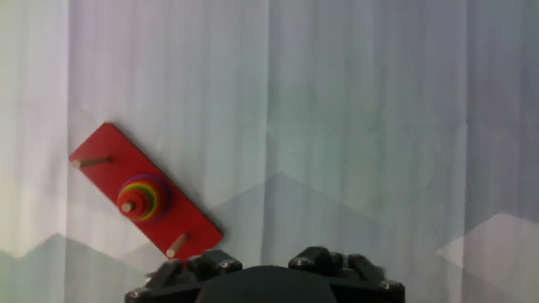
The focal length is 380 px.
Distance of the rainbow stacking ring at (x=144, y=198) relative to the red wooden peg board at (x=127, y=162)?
~61 mm
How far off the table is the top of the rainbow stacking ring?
~69 mm
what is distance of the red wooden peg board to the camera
~412 mm
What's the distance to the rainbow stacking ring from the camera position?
~372 mm
